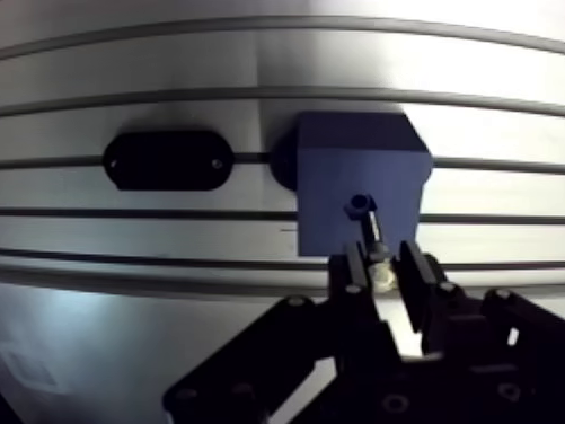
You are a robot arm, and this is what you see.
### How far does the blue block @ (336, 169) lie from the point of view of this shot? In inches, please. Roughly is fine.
The camera is 10 inches from the blue block @ (336, 169).

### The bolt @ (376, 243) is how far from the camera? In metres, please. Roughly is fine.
The camera is 0.18 metres from the bolt @ (376, 243).

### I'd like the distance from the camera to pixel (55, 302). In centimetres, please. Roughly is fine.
I'd estimate 40 centimetres.

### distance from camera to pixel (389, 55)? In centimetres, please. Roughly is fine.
About 27 centimetres.

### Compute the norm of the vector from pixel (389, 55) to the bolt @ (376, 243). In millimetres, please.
It's about 152 millimetres.

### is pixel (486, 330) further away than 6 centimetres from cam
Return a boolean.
true

